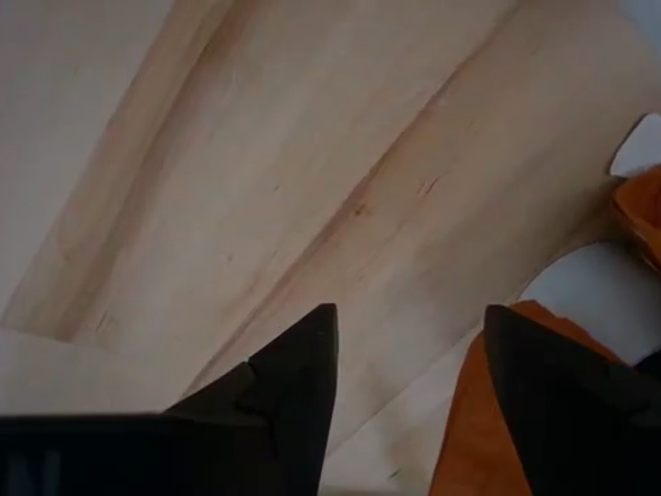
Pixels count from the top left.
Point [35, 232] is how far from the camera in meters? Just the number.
0.177

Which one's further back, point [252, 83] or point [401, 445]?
point [401, 445]

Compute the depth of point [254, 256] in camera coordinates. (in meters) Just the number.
0.207

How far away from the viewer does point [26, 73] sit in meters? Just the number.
0.144

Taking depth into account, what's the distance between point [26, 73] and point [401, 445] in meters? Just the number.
0.346

